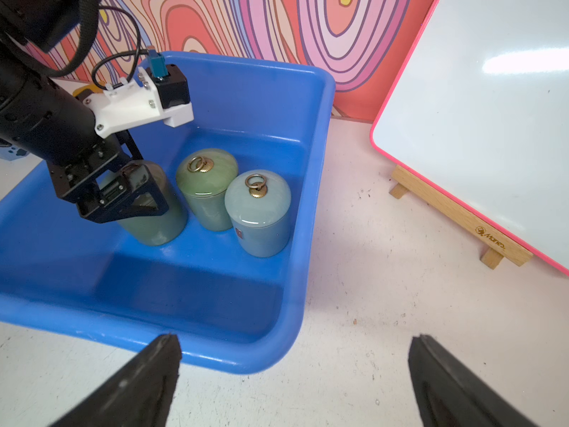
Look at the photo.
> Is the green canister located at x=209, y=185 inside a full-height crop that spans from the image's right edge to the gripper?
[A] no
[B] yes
A
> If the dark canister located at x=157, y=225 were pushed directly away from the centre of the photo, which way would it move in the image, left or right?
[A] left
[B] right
A
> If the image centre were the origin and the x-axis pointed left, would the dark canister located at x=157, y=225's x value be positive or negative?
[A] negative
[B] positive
B
